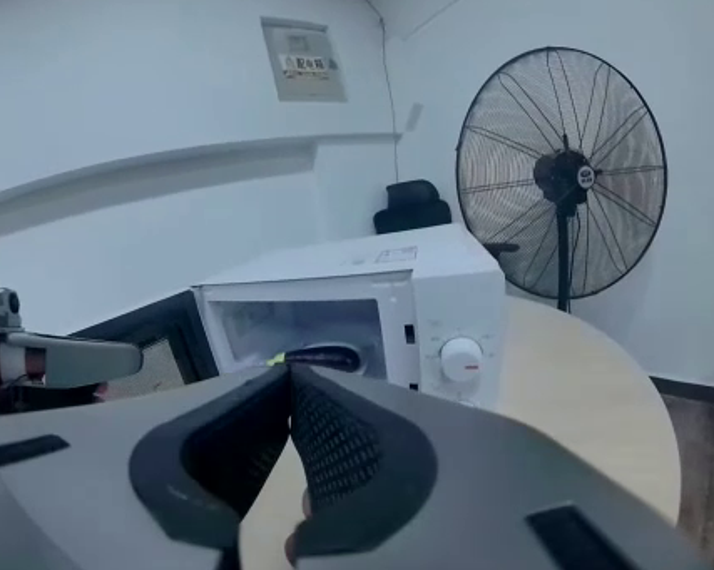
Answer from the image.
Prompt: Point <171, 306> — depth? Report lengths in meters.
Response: 0.321 meters.

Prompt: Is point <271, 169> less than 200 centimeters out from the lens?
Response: yes

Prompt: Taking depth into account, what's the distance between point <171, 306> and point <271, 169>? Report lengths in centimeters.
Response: It's about 107.1 centimeters.

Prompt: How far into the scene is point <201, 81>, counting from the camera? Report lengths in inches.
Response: Depth: 29.7 inches.

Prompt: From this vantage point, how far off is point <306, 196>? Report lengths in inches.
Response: Depth: 51.8 inches.

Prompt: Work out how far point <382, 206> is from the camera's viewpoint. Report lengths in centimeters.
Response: It's roughly 155.1 centimeters from the lens.

